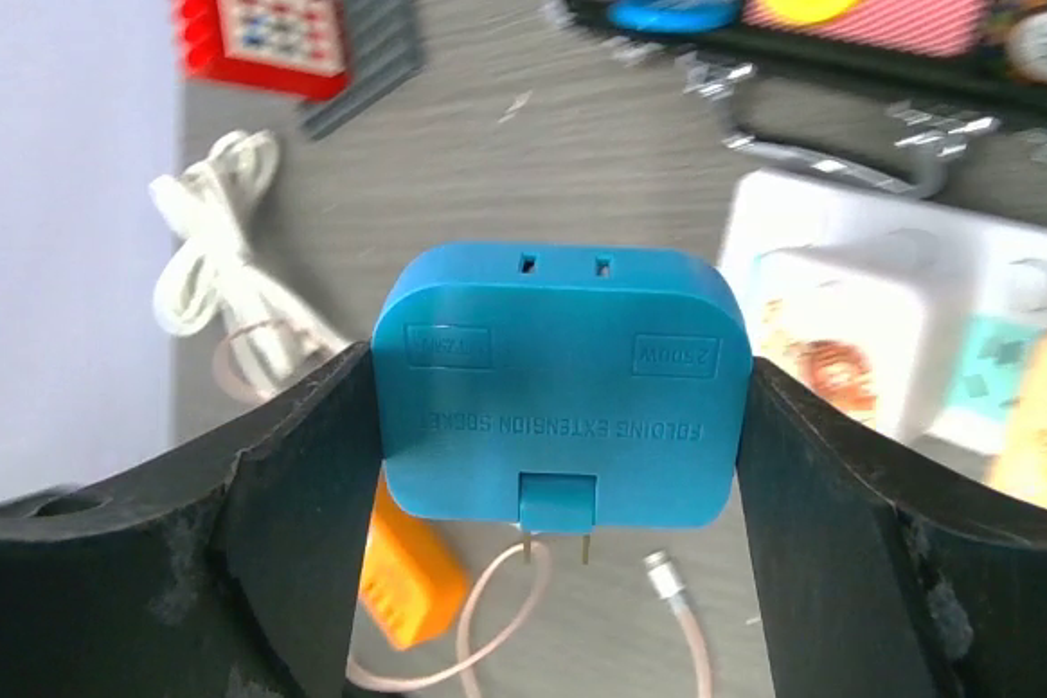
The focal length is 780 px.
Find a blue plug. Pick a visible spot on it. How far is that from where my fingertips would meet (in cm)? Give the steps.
Where the fingertips would meet: at (562, 371), depth ≈ 14.9 cm
Blue plug: at (565, 360), depth ≈ 13.1 cm
Ahead = object depth − fingertip depth = 13.1 − 14.9 = -1.8 cm
Right of the fingertips ≈ 0.1 cm
Down from the fingertips ≈ -0.4 cm
Straight-line distance = √(ahead² + right² + down²) = √((-1.8)² + 0.1² + (-0.4)²) = 1.8 cm
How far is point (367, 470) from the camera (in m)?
0.131
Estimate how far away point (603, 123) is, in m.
0.406
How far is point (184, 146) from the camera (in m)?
0.712
